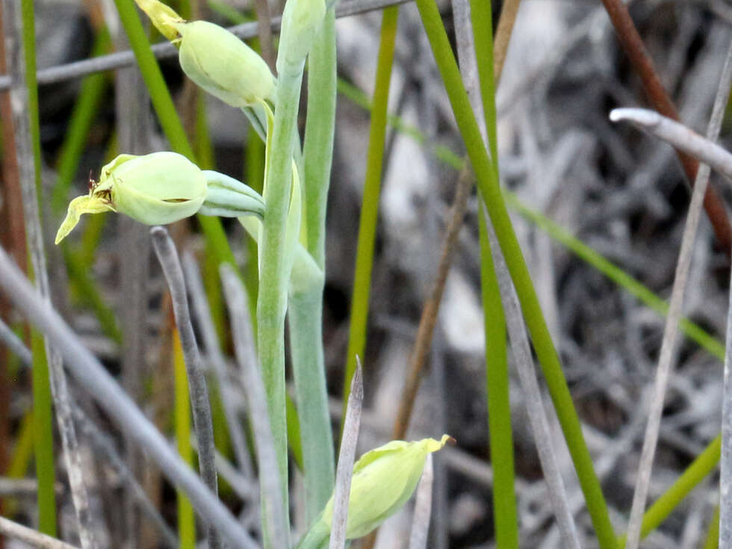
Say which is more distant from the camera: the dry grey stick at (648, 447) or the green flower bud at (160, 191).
The dry grey stick.
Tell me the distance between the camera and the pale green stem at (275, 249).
19.7 centimetres or so.
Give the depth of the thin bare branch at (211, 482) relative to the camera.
Somewhere near 20.4 centimetres.
